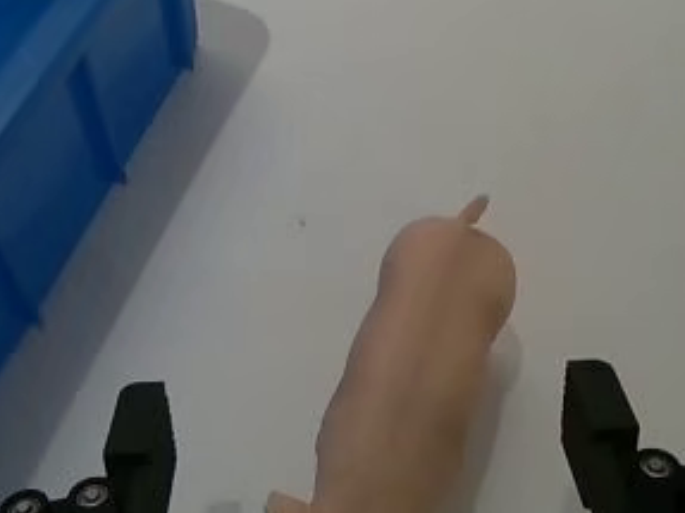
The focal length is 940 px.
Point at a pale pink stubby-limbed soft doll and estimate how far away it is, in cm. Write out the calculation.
Location: (399, 413)
Edge pixels: (341, 379), (472, 426)
Apparent size = √((472 − 341)² + (426 − 379)²) = 139 px
Real size ≈ 2.8 cm
Depth = focal length × real size ÷ apparent size = 940 × 2.8 ÷ 139 = 18.9 cm
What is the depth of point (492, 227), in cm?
25.9
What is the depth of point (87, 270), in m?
0.25
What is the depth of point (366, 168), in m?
0.27
